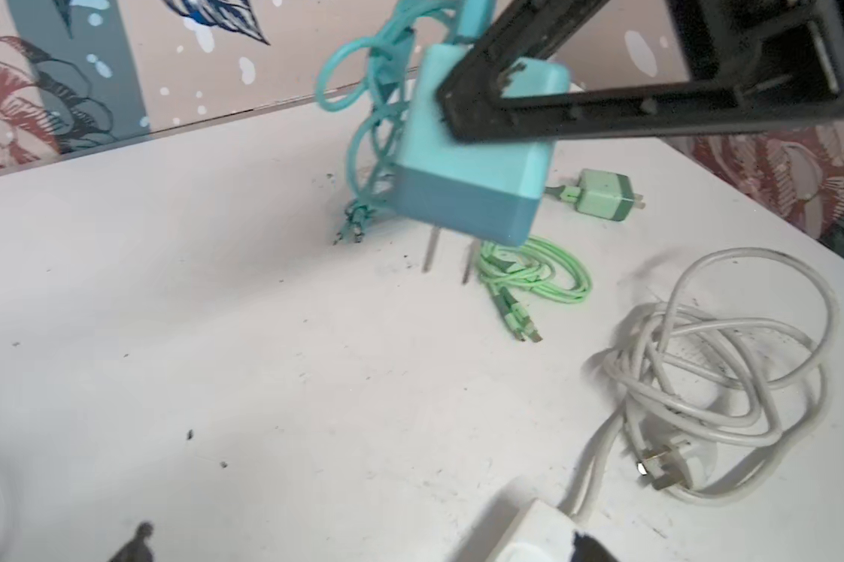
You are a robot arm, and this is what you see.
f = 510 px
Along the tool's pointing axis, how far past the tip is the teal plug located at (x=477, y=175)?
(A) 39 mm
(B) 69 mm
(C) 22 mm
B
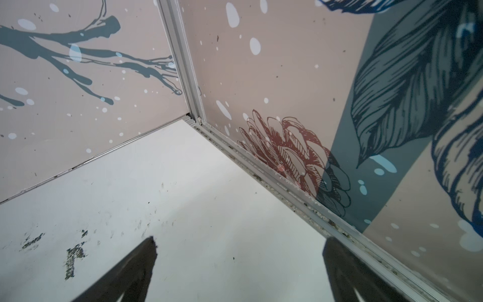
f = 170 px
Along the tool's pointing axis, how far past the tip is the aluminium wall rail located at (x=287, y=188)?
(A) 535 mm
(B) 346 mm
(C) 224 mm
C
